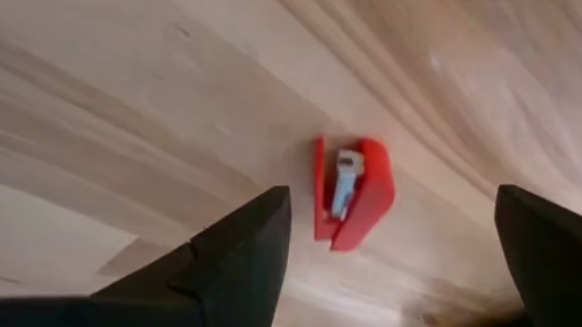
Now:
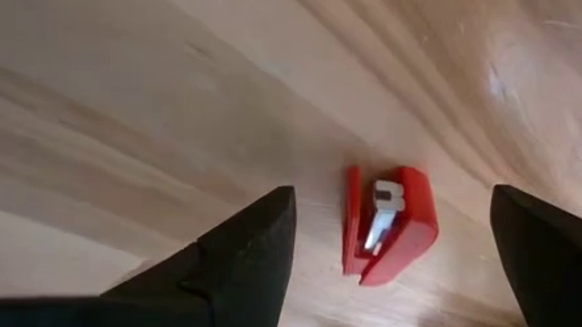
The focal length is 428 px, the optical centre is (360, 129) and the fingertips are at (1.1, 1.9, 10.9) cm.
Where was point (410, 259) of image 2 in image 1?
[373, 222]
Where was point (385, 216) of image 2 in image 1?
[347, 180]
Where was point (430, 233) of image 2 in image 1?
[387, 196]
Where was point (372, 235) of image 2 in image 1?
[338, 201]
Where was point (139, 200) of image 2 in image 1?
[133, 174]
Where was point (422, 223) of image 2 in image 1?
[380, 188]
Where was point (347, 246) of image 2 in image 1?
[317, 212]
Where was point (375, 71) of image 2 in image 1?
[331, 49]
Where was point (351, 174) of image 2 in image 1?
[317, 145]
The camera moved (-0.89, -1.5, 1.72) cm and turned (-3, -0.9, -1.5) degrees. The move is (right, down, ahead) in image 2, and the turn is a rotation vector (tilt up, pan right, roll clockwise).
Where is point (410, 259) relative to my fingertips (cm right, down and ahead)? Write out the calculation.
Same point in image 1: (373, 222)
Lens distortion: small
Without the rotation = (373, 222) rotated by (3, 0.9, 1.5) degrees = (377, 199)
Disparity in y = 199 - 259 = -60 px
Pixels from centre = 199 - 129 = 70 px
Depth = (focal length × move down - pixels from centre × move ahead) / disparity = (428 × (-1.5) - 70 × 1.72) / (-60) = (-642 - 120.4) / (-60) = -762.4 / (-60) = 12.7 cm
Right of the camera = (x - centre x) × depth / focal length = (410 - 360) × 12.7 / 428 = 1.5 cm
Down from the camera = (y - centre y) × depth / focal length = (259 - 129) × 12.7 / 428 = 3.9 cm
From the fingertips = (right, down, depth) - fingertips = (1.5, 3.9, 12.7) - (1.1, 1.9, 10.9) = (0.4, 2.0, 1.8) cm
Between the fingers? no
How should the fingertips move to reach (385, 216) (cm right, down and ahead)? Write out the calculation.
Same point in image 1: (347, 180)
Lens distortion: small
Without the rotation = (347, 180) rotated by (3, 0.9, 1.5) degrees = (353, 157)
Disparity in y = 157 - 216 = -59 px
Pixels from centre = 157 - 129 = 28 px
Depth = (focal length × move down - pixels from centre × move ahead) / disparity = (428 × (-1.5) - 28 × 1.72) / (-59) = (-642 - 48.16) / (-59) = -690.16 / (-59) = 11.7 cm
Right of the camera = (x - centre x) × depth / focal length = (385 - 360) × 11.7 / 428 = 0.7 cm
Down from the camera = (y - centre y) × depth / focal length = (216 - 129) × 11.7 / 428 = 2.4 cm
From the fingertips = (right, down, depth) - fingertips = (0.7, 2.4, 11.7) - (1.1, 1.9, 10.9) = (-0.4, 0.5, 0.8) cm
Between the fingers? maybe
